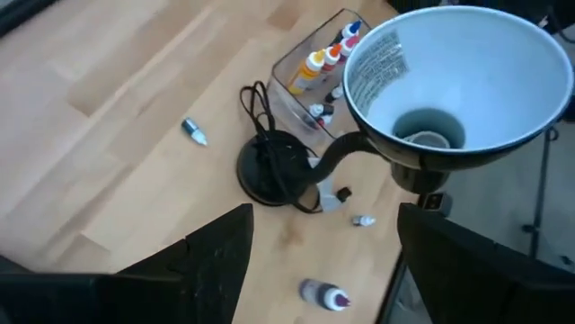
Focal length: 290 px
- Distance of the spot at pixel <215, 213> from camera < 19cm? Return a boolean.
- False
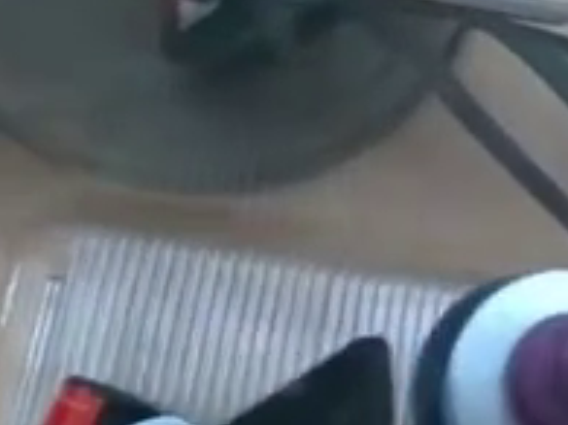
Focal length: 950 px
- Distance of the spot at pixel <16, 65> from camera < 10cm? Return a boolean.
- False
